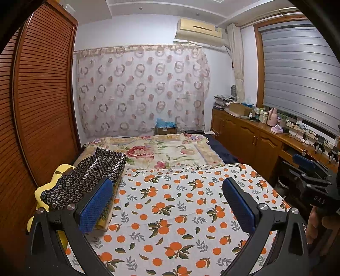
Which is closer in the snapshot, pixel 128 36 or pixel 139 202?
pixel 139 202

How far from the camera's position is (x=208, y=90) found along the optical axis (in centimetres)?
204.1

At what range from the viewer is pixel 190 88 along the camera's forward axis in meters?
1.99

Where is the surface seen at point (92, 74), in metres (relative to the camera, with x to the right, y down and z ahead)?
(-1.166, -1.084, 1.636)

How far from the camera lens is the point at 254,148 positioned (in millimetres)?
1299

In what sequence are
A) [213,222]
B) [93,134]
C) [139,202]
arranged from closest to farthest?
1. [213,222]
2. [139,202]
3. [93,134]

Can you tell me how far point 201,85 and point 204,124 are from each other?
0.68 meters

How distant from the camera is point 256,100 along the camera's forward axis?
158.3 cm

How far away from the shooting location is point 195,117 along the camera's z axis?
2.17 metres

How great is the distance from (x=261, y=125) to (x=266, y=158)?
1.412ft

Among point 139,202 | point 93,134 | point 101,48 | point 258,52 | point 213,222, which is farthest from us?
point 93,134

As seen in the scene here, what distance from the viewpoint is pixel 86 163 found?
40.9 cm

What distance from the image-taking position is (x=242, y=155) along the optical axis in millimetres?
1518

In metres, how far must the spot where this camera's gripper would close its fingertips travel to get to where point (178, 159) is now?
0.89

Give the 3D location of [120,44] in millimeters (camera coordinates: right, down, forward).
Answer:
(-721, -1543, 1534)

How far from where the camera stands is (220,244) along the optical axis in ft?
0.72

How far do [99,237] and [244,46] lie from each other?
8.758ft

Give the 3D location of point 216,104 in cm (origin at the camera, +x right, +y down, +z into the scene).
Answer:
(86.8, -67.2, 211.1)

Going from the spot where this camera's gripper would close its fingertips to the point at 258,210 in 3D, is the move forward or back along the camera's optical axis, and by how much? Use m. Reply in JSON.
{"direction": "back", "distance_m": 0.070}

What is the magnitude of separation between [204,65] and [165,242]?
2.32 metres

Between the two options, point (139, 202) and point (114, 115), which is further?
point (114, 115)

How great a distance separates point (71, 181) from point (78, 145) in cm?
104.7

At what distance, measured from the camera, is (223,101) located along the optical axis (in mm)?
1902

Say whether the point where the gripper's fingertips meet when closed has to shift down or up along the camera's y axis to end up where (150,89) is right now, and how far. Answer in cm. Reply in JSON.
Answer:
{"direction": "up", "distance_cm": 85.1}

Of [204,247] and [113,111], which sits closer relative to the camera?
[204,247]

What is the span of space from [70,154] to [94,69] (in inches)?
56.64

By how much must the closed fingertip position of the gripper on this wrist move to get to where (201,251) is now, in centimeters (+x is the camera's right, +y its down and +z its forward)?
(7.7, 20.6, 7.7)
